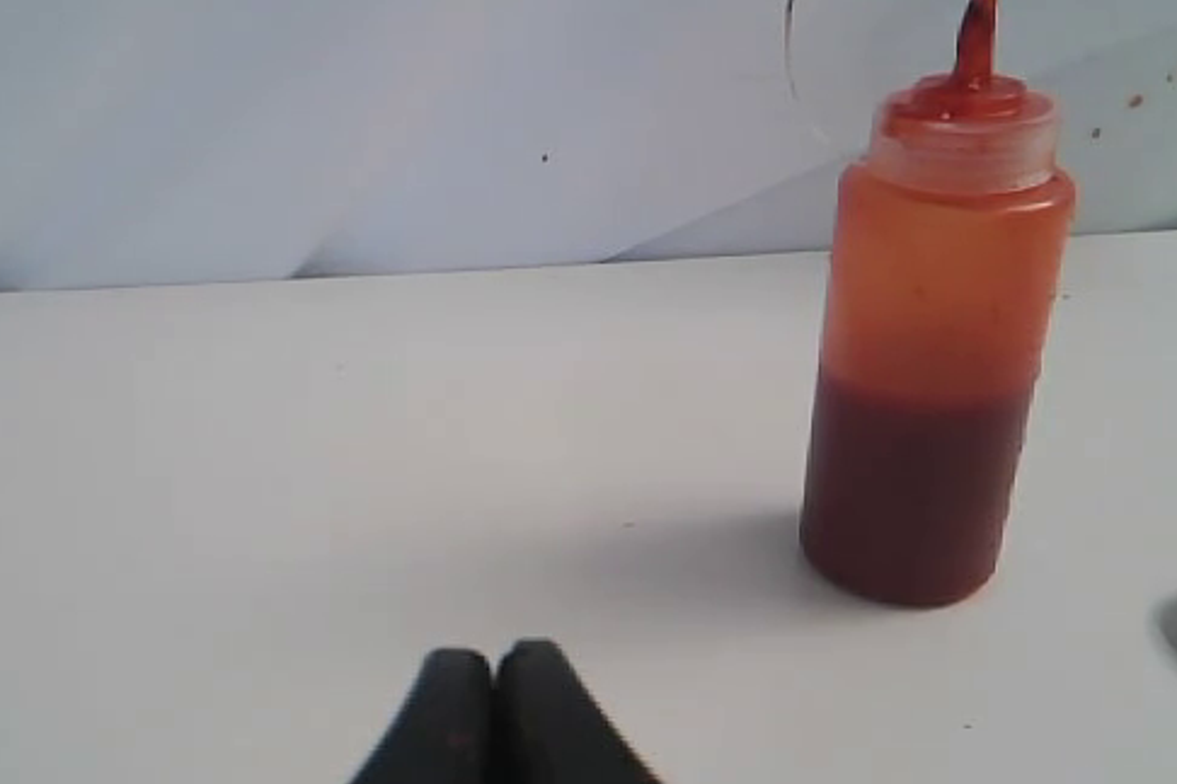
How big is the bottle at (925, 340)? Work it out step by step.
Actual span: about 19.9 cm
Edge pixels: (869, 598), (997, 14)
Span in the image = sqrt((997 - 869)^2 + (598 - 14)^2) = 598 px
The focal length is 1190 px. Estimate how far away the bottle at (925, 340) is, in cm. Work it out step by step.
Depth = focal length * actual span / span in the image = 1190 * 19.9 / 598 = 39.6 cm
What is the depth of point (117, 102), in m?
0.642
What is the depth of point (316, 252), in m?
0.703
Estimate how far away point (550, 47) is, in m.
0.646
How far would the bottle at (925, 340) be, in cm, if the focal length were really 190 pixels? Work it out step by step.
Depth = focal length * actual span / span in the image = 190 * 19.9 / 598 = 6.3 cm
